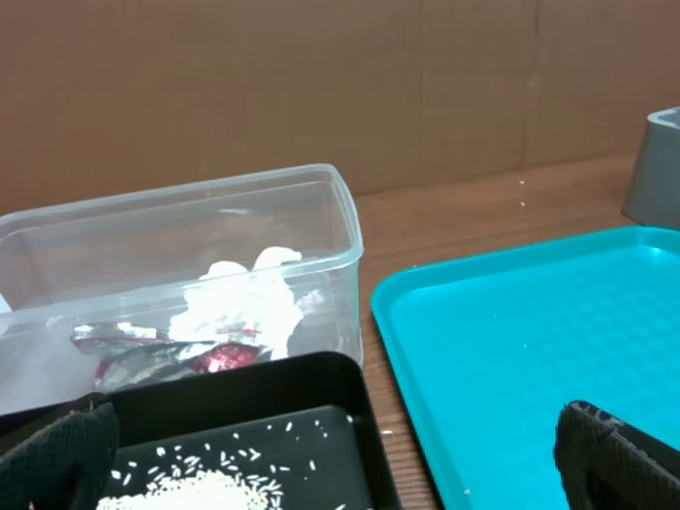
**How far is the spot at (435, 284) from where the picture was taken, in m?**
0.413 meters

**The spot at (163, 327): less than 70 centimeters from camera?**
yes

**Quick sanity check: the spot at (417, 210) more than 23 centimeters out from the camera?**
yes

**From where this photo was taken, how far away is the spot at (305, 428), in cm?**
29.5 centimeters

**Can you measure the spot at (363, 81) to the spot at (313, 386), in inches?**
15.2 inches

